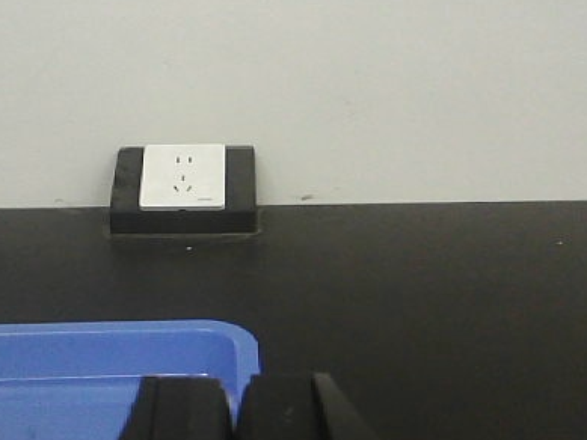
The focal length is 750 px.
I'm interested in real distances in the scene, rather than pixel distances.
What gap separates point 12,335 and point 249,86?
0.403m

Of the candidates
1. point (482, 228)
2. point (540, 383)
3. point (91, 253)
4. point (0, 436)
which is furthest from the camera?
point (482, 228)

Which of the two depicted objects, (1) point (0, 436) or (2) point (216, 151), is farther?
(2) point (216, 151)

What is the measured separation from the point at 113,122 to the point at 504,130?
0.416 metres

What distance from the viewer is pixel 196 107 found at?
78.8 centimetres

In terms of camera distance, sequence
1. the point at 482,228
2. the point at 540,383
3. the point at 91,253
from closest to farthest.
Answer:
1. the point at 540,383
2. the point at 91,253
3. the point at 482,228

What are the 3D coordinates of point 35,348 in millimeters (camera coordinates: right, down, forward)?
(-168, 84, 474)

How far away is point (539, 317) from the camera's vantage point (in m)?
0.578

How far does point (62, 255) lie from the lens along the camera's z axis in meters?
0.684

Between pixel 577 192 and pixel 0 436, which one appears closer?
pixel 0 436

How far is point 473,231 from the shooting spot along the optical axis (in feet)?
2.459

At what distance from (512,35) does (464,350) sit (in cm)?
39.4

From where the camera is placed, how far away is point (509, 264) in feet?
2.215

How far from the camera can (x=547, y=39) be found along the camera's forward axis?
0.790m

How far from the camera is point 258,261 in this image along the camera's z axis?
2.209 ft

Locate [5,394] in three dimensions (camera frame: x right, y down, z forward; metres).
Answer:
(-0.182, 0.110, 0.459)

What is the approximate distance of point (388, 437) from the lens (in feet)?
1.416

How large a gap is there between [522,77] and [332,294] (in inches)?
13.70

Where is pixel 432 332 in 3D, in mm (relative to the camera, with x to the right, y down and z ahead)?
(100, 82, 553)

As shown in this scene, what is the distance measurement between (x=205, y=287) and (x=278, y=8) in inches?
12.22

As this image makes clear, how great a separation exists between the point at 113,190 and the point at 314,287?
250 millimetres

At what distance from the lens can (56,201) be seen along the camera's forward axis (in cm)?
81.1

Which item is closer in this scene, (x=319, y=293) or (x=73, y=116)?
(x=319, y=293)
